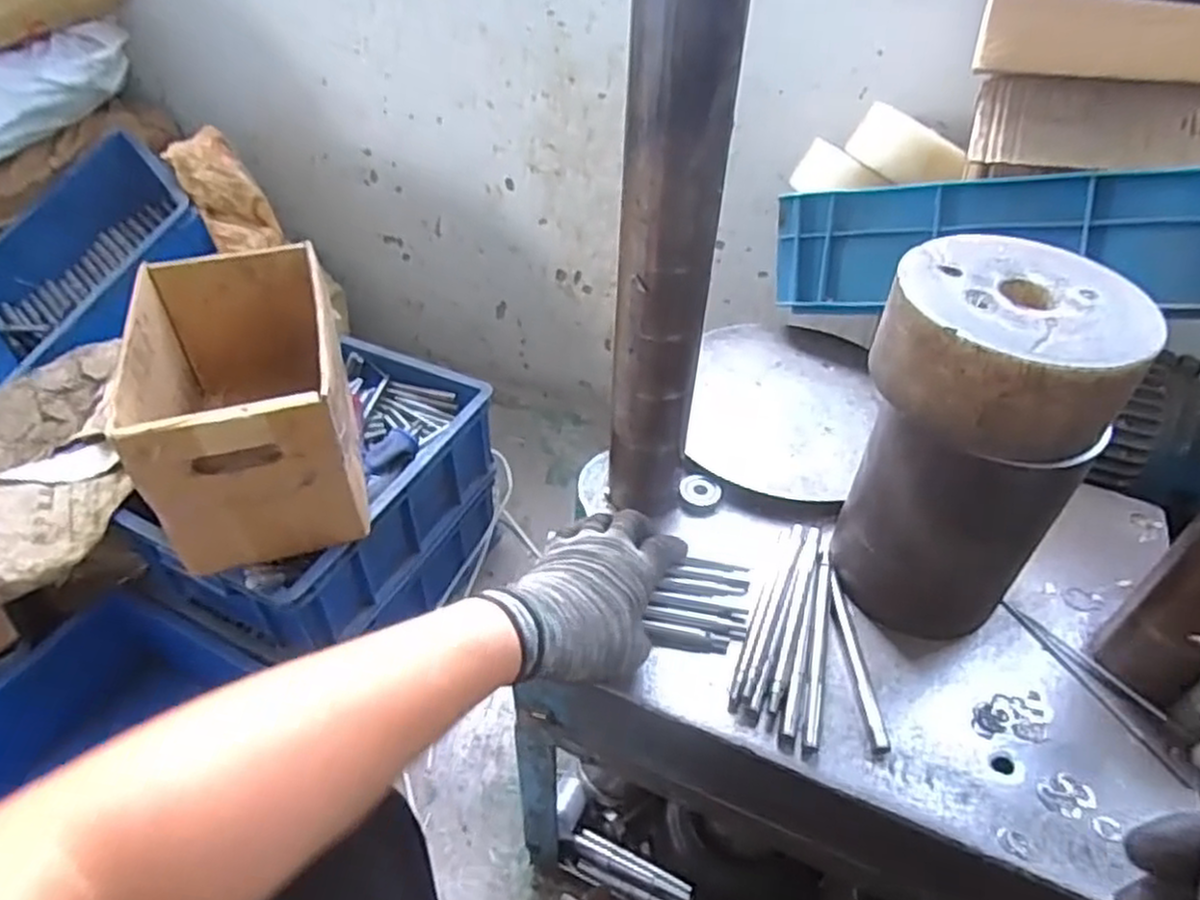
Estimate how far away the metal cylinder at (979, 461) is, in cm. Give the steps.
Edges: (1071, 252), (862, 612)
True span ≈ 29.3 cm
Apparent span = √((1071 − 862)² + (612 − 252)²) = 416 px
Focal length ≈ 740 px
Depth = focal length × true span ÷ apparent span = 740 × 29.3 ÷ 416 = 52.1 cm
